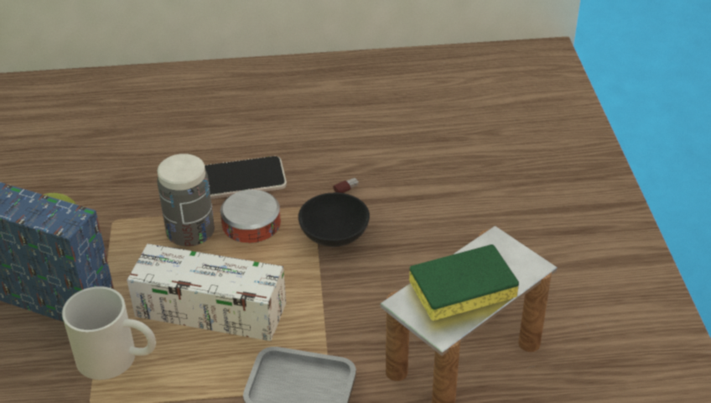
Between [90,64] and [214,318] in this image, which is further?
[90,64]

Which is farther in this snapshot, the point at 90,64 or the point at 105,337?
the point at 90,64

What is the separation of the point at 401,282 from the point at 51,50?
787 mm

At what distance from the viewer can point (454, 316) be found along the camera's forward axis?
121.5 cm

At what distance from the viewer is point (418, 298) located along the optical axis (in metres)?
1.238

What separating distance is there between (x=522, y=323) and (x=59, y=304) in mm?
596

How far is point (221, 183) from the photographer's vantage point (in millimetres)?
1592

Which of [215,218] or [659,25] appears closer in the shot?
[215,218]

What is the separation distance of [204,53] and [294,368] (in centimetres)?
72.8

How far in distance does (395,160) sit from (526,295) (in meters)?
0.417

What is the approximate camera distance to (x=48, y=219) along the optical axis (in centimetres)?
129.6

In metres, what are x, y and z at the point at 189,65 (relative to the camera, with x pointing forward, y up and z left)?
(1.845, 0.237, 0.291)

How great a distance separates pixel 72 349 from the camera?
4.286ft

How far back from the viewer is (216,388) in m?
1.307

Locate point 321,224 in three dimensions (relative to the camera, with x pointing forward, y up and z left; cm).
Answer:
(152.5, -3.3, 4.9)

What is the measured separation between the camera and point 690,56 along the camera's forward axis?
3052mm

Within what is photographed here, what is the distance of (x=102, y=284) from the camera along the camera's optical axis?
1370mm
